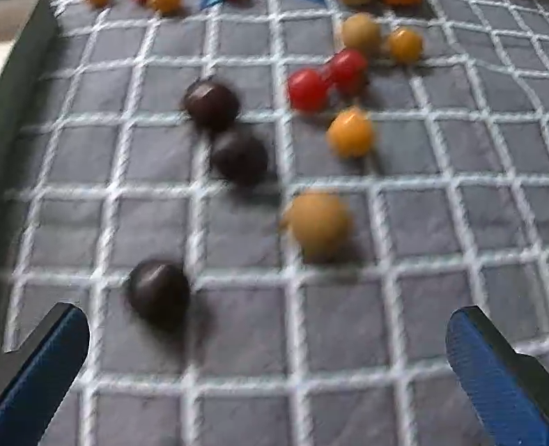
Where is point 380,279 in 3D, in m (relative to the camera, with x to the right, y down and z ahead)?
(0.043, 0.023, 0.171)

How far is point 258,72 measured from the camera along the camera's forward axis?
0.739ft

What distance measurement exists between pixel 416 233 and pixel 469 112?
88mm

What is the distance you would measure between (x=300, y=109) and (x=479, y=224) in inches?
4.05

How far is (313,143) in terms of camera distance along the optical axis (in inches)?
8.00

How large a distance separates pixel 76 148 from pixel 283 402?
0.152m

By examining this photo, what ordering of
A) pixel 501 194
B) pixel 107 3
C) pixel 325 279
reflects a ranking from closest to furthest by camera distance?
pixel 325 279 < pixel 501 194 < pixel 107 3

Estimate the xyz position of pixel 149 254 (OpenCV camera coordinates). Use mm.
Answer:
(-51, 14, 173)

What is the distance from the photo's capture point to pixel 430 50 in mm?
241

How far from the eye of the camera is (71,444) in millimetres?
133

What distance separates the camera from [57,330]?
0.091 meters

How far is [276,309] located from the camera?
0.164 meters

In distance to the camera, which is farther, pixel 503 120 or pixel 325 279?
pixel 503 120

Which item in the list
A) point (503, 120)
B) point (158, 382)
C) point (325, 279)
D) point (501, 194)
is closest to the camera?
point (158, 382)

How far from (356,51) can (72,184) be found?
0.545 ft

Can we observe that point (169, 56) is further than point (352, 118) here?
Yes

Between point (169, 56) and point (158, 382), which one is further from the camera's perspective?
point (169, 56)

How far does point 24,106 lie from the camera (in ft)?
0.665

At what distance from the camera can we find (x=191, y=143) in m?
0.201

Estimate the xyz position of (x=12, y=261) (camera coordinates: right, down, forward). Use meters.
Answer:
(-0.117, 0.020, 0.167)

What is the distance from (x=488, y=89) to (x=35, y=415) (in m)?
0.264

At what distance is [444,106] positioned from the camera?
0.218m

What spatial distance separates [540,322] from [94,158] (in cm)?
22.1
